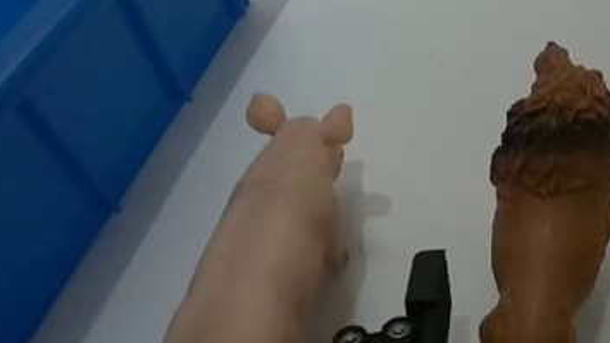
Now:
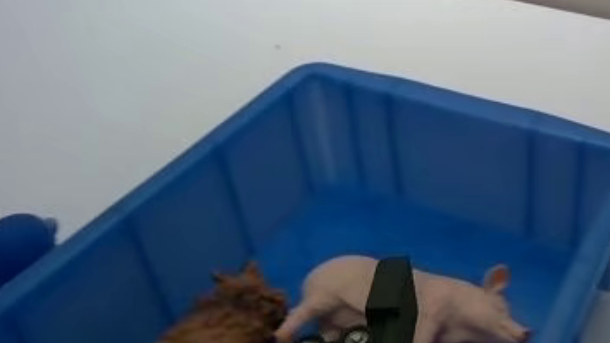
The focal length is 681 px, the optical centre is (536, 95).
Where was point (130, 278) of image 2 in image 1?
out of view
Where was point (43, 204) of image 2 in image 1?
out of view
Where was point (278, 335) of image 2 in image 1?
out of view
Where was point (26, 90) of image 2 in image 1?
out of view
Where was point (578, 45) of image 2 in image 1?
out of view
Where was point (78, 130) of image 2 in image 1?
out of view
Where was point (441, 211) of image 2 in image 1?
out of view
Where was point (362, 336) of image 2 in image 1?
on the gripper
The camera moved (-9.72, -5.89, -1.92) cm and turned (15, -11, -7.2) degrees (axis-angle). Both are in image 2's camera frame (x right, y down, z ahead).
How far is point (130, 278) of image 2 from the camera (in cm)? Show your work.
Same point in image 1: out of view, so can't triangulate
Depth by eye ≈ 25.7 cm
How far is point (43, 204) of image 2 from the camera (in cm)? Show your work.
Same point in image 1: out of view, so can't triangulate
Depth by eye ≈ 36.3 cm
